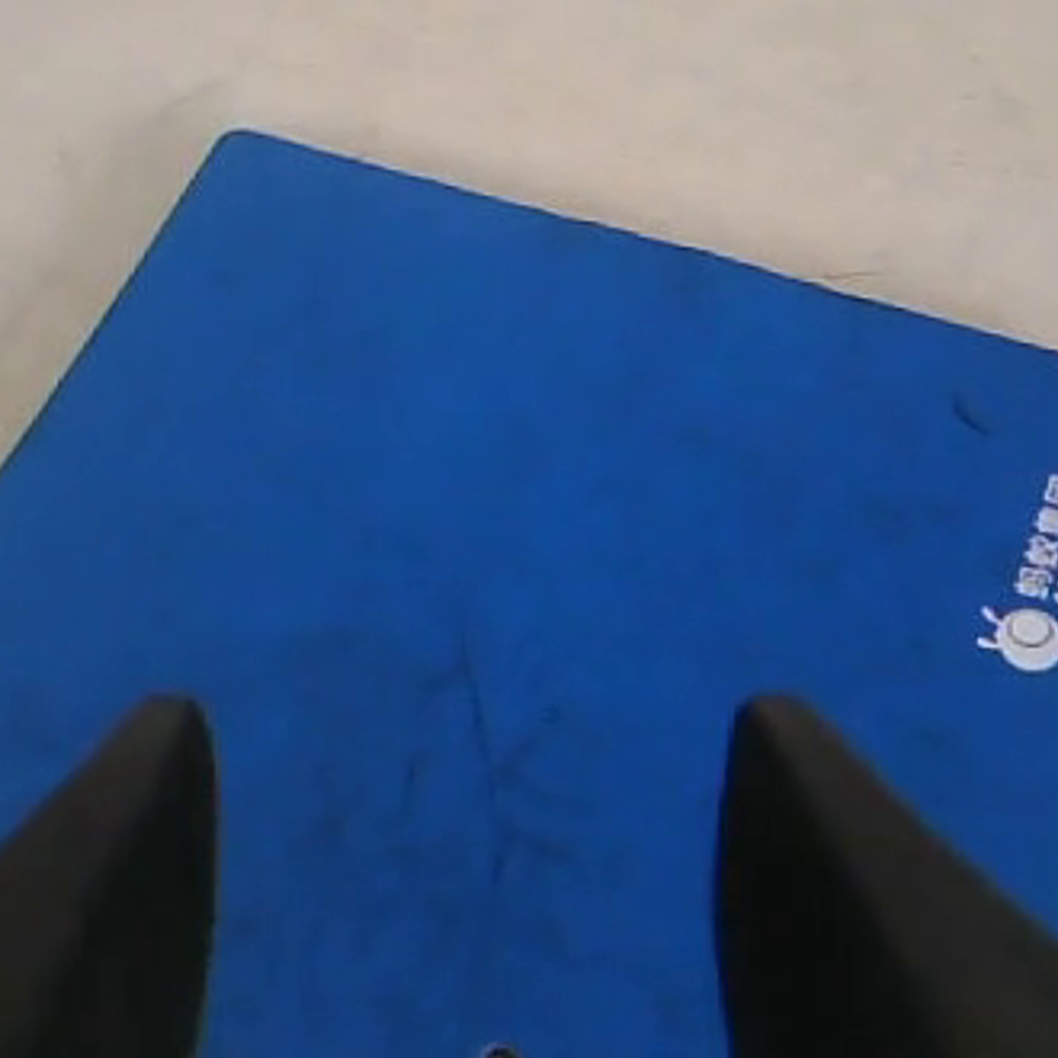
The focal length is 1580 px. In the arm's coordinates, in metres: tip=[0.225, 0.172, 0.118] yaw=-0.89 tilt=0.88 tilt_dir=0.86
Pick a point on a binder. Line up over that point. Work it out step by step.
Binder: at (460, 485)
Where the gripper would land: (621, 1008)
Error right in the image: about -0.024 m
Error up in the image: about 0.081 m
Image right, in the arm's axes = (cos(yaw), sin(yaw)) = (cos(-0.89), sin(-0.89)) = (0.629, -0.777)
Image up, in the arm's axes = (-sin(yaw), cos(yaw)) = (0.777, 0.629)
Move = error right * image right + error up * image up = -0.024 * (0.629, -0.777) + 0.081 * (0.777, 0.629) = (0.048, 0.070) m
Goal = tip + move = (0.225, 0.172) + (0.048, 0.070) = (0.273, 0.242) m
Length of the move = sqrt(0.048^2 + 0.070^2) = 0.085 m
Lined up to begin with (within 0.02 m)? 0.085 >= 0.02, so no
